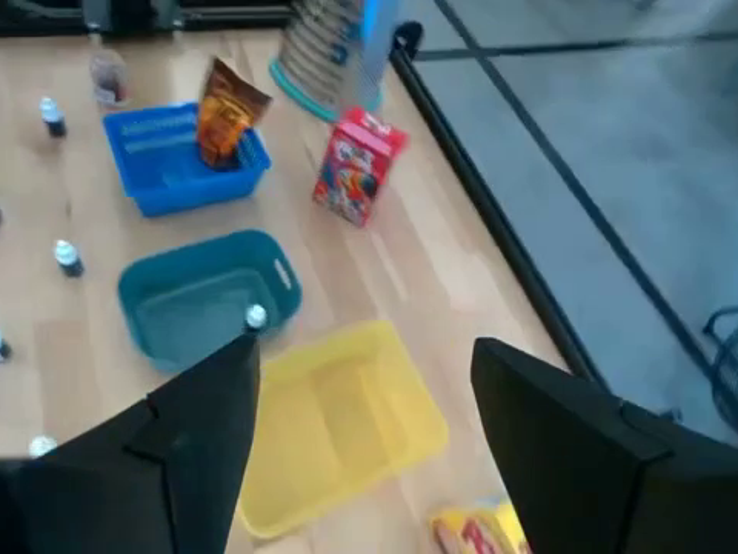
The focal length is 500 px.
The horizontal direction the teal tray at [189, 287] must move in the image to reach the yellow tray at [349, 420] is right.
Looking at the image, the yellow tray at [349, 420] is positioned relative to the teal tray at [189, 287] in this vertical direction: down.
